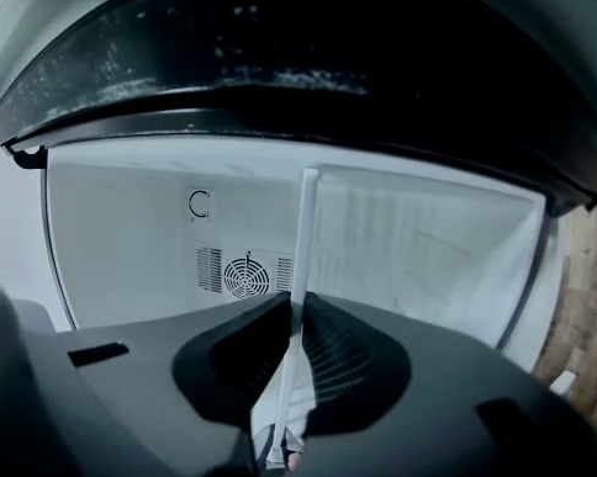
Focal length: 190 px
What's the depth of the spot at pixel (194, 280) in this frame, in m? 0.324 m
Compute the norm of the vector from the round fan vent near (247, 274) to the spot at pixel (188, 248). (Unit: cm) 11.7 cm
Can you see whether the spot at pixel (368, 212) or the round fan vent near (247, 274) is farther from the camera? The round fan vent near (247, 274)
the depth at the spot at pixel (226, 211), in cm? 28.5 cm
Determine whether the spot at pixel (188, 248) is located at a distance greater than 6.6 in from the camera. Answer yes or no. Yes
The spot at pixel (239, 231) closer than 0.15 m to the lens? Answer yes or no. No
